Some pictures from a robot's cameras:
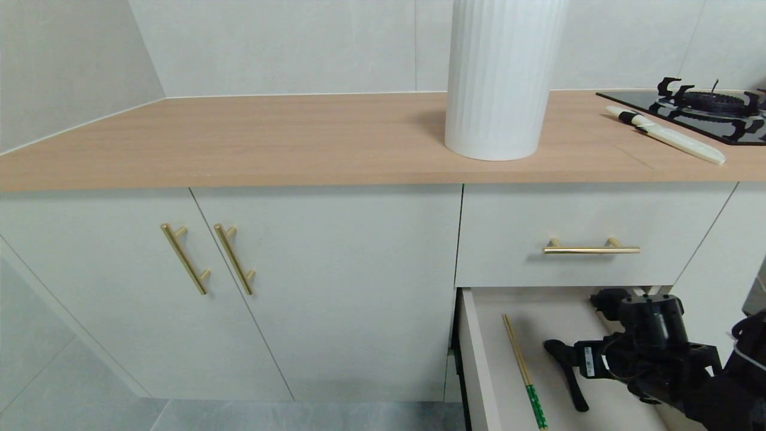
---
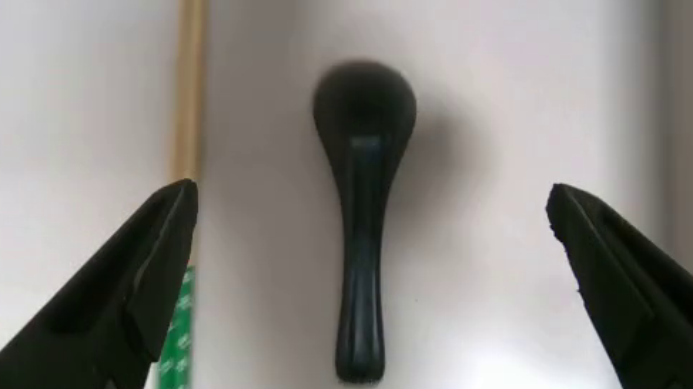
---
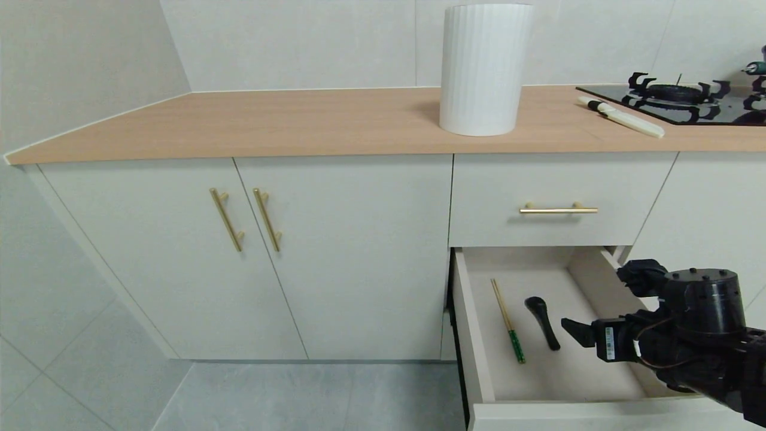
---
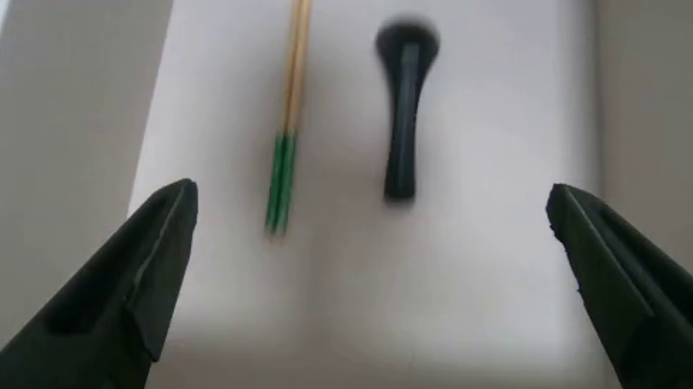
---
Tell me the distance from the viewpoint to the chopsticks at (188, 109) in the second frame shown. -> 0.212 metres
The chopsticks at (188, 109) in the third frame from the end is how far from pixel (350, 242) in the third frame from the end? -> 0.096 metres
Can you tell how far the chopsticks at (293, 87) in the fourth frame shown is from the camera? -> 0.344 metres
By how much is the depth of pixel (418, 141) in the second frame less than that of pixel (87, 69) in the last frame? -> 0.052 metres
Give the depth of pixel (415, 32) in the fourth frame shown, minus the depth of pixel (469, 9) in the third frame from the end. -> 0.122 metres
